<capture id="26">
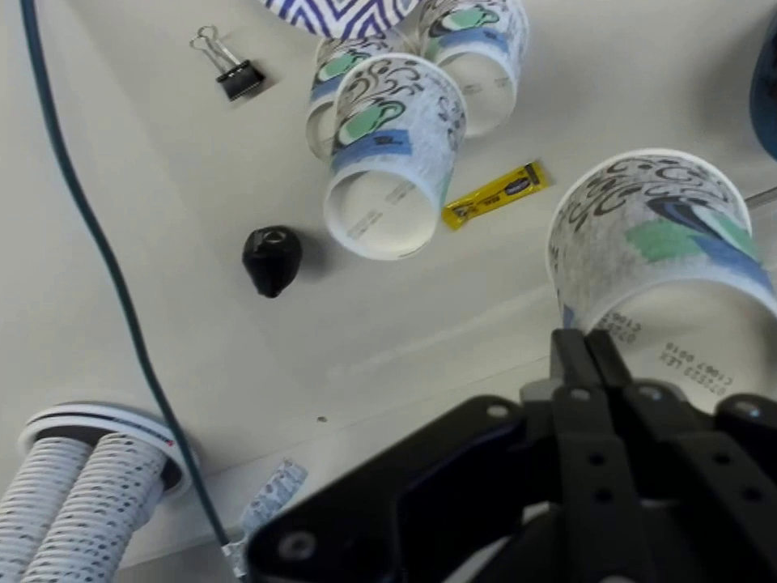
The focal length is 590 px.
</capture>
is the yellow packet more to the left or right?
right

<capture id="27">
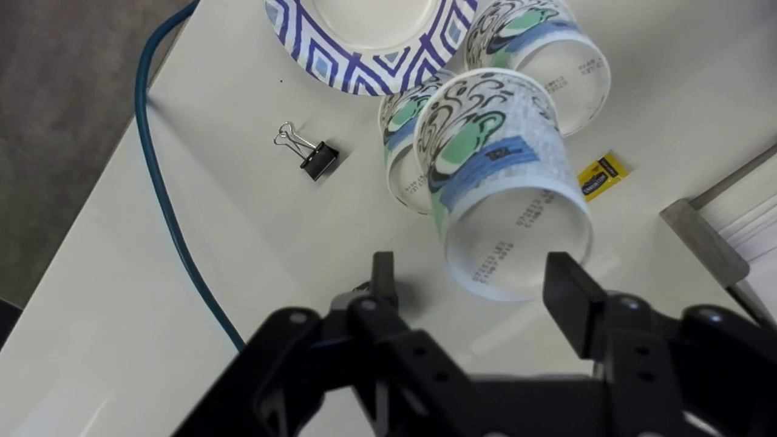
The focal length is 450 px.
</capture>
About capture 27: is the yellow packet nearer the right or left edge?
right

